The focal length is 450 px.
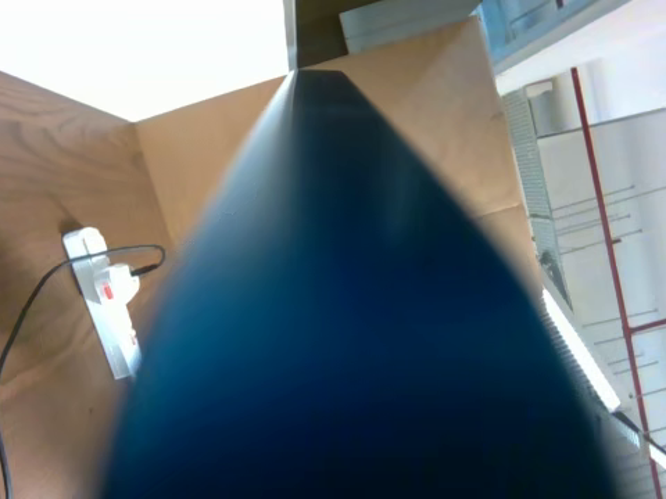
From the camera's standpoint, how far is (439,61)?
949 mm

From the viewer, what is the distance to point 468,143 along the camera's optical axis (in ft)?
3.196

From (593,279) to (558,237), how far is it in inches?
14.51

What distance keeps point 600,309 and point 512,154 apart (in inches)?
104.71

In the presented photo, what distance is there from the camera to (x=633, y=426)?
3165mm

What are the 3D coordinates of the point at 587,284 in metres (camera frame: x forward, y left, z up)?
(3.129, -1.718, -0.240)

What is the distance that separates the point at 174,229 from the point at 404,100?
0.570m

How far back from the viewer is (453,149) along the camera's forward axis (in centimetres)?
97.6

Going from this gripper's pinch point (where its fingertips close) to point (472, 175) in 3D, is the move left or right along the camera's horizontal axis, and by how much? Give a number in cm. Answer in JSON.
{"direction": "right", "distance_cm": 30.4}

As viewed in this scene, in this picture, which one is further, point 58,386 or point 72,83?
point 72,83

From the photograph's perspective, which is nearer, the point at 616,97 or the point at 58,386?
the point at 58,386

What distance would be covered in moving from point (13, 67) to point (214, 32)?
25.8 cm

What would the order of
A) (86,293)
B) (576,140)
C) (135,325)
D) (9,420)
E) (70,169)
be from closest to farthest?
(9,420)
(86,293)
(70,169)
(135,325)
(576,140)

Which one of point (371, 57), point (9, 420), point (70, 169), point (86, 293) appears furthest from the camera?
point (371, 57)

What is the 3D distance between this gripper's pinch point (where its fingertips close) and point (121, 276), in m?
0.538

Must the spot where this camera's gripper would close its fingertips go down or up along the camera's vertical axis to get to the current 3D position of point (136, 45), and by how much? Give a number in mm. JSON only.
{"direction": "up", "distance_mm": 305}

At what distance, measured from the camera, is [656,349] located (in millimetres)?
3129

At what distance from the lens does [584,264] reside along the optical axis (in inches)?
122.71

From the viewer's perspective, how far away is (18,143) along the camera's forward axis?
1.688ft

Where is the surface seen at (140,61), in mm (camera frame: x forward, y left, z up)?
(643, 282, 276)

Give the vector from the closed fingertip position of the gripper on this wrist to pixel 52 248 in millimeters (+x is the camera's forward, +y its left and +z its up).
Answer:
(431, 335, 35)

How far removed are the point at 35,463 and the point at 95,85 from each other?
1.753 feet

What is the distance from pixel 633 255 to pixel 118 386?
3.389 m

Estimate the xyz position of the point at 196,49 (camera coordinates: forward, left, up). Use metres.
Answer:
(0.663, 0.205, 0.301)

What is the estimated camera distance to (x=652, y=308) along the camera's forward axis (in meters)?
3.108

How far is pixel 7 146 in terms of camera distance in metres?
0.492

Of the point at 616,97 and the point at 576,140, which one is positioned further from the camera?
the point at 576,140
